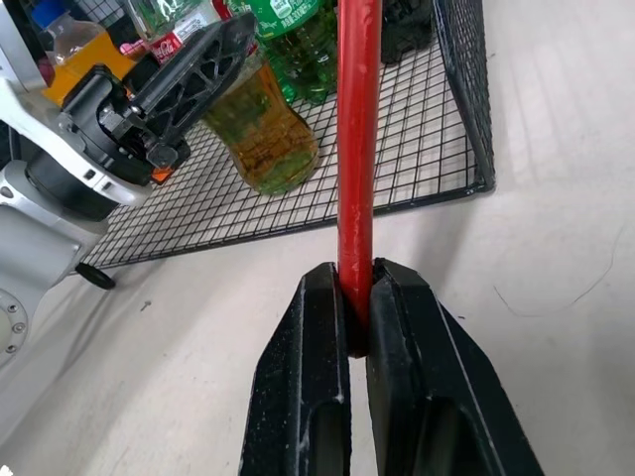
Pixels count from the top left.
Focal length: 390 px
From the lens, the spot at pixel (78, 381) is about 0.237 m away.
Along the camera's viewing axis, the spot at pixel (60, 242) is 0.207 m out.
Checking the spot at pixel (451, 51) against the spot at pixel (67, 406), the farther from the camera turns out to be the spot at pixel (67, 406).
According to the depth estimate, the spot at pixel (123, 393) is 0.211 m from the camera.
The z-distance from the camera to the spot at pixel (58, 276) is 0.213 m.
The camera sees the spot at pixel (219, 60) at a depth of 0.177 m.
